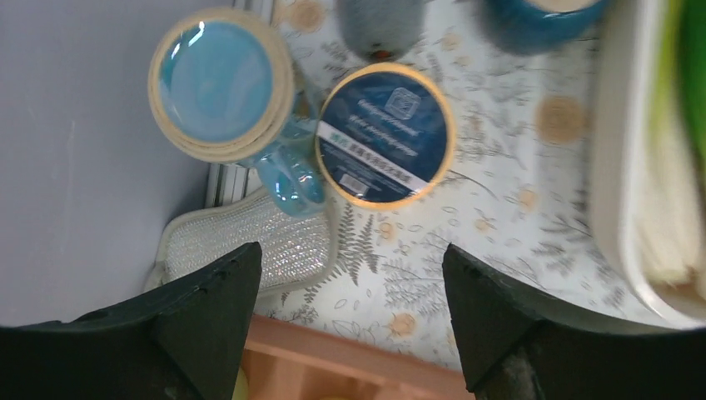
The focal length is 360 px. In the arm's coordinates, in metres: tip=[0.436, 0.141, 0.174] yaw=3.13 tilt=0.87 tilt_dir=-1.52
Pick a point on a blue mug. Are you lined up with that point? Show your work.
Blue mug: at (234, 102)
Going straight down, the gripper lands at: (365, 225)
Gap right in the picture ≈ -0.065 m
Gap up in the picture ≈ 0.072 m
Picture right, in the arm's axes = (cos(yaw), sin(yaw)) = (cos(3.13), sin(3.13)) = (-1.000, 0.012)
Picture up, in the arm's axes = (-sin(yaw), cos(yaw)) = (-0.012, -1.000)
Move = gap right * picture right + gap up * picture up = -0.065 * (-1.000, 0.012) + 0.072 * (-0.012, -1.000) = (0.064, -0.073) m
Target = tip + move = (0.436, 0.141) + (0.064, -0.073) = (0.500, 0.068) m
Length of the move = sqrt(0.064^2 + (-0.073)^2) = 0.097 m
Lined up (within 0.02 m)? 0.097 >= 0.02, so no
